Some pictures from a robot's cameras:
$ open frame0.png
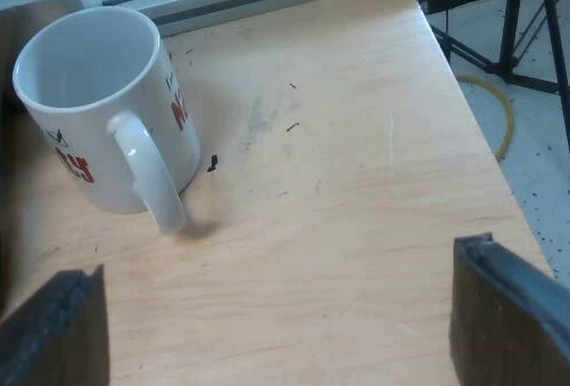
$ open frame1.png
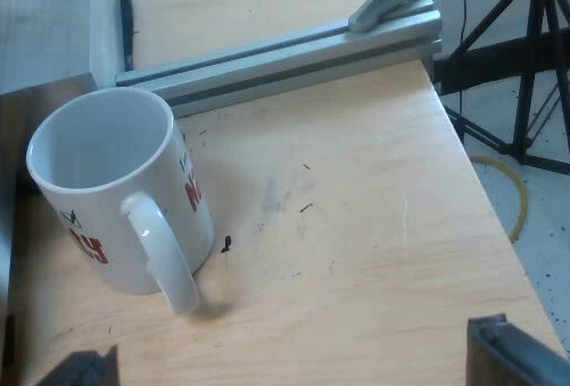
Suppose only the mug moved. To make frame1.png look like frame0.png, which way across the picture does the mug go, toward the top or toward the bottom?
toward the top
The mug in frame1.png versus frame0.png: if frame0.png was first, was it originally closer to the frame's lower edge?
no
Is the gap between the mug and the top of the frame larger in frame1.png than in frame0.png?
yes
